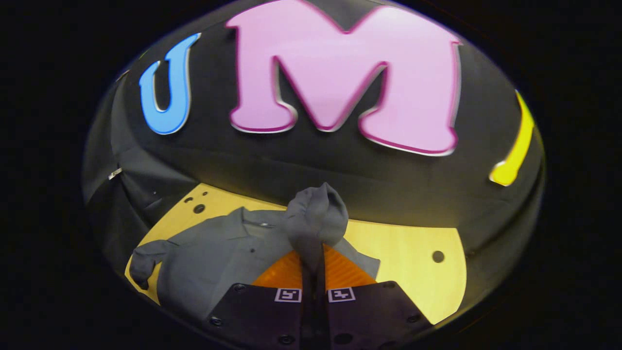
Input: Note to self: check how much farther the spot at pixel (385, 172) is from the camera than the spot at pixel (302, 96).
1. 14 cm
2. 24 cm
3. 8 cm
Output: 3
Input: The spot at pixel (406, 205) further away than the spot at pixel (354, 285)?
1. No
2. Yes
Output: 2
Input: How long would a straight line from the spot at pixel (354, 285) to the spot at pixel (406, 205) be?
1. 16 cm
2. 34 cm
3. 4 cm
4. 8 cm
Output: 2
Input: The spot at pixel (386, 183) nearer to the lens than the spot at pixel (280, 92)?
1. No
2. Yes
Output: 1
Input: i need the depth for the spot at pixel (221, 274)
1. 8 cm
2. 15 cm
3. 28 cm
Output: 3
